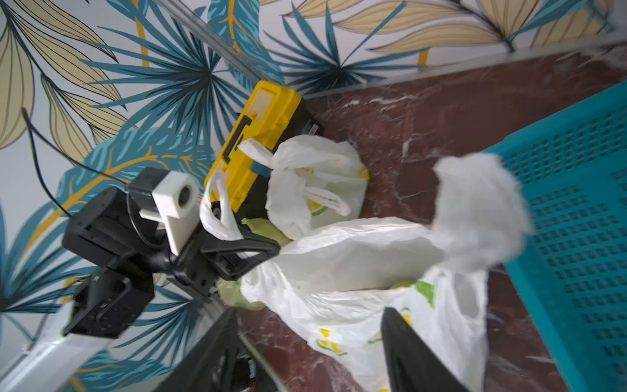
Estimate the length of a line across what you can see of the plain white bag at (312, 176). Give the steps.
True span ≈ 20.5 cm
Opposite edges: (267, 192), (361, 161)
Span in the image = √((361 - 267)² + (192 - 161)²) = 99 px
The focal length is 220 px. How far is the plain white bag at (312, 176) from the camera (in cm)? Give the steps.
Depth = focal length × true span / span in the image = 220 × 20.5 / 99 = 45.6 cm
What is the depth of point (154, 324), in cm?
68.7
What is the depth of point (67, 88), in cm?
48.4
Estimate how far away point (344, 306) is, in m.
0.237
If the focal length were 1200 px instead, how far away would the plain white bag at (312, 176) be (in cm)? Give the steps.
Depth = focal length × true span / span in the image = 1200 × 20.5 / 99 = 248.5 cm
